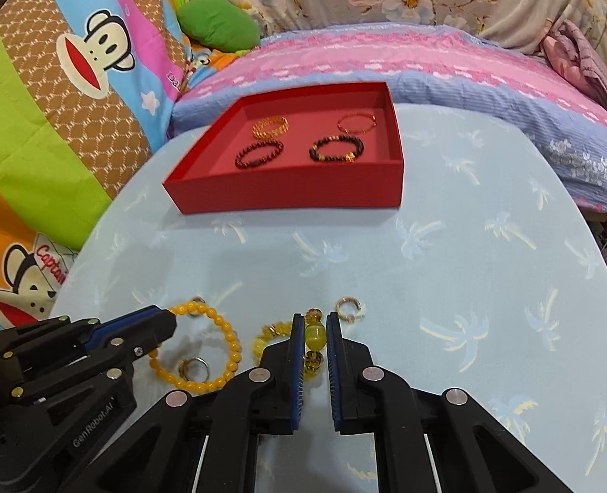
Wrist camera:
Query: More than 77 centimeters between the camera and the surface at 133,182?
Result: No
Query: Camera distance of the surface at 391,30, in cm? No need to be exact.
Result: Approximately 75 centimeters
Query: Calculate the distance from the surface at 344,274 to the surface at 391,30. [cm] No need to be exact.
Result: Approximately 106 centimeters
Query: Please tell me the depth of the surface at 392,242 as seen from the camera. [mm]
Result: Approximately 210 millimeters
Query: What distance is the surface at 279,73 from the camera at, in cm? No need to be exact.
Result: Approximately 50 centimeters
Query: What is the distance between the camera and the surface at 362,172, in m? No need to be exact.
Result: Approximately 0.21 meters
